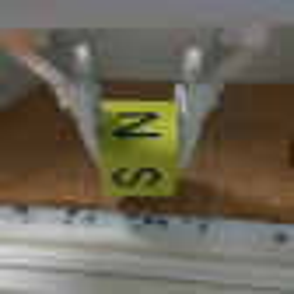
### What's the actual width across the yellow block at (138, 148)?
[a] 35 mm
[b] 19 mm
a

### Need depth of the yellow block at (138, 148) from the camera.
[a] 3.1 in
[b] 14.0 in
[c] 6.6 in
c

